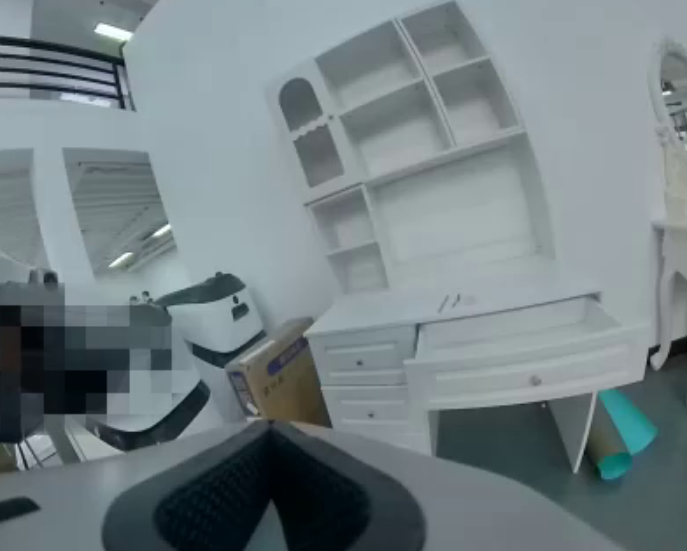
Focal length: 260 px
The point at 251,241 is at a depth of 1.7 m.
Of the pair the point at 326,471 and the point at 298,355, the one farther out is the point at 298,355.
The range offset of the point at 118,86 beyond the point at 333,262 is 0.4 m.
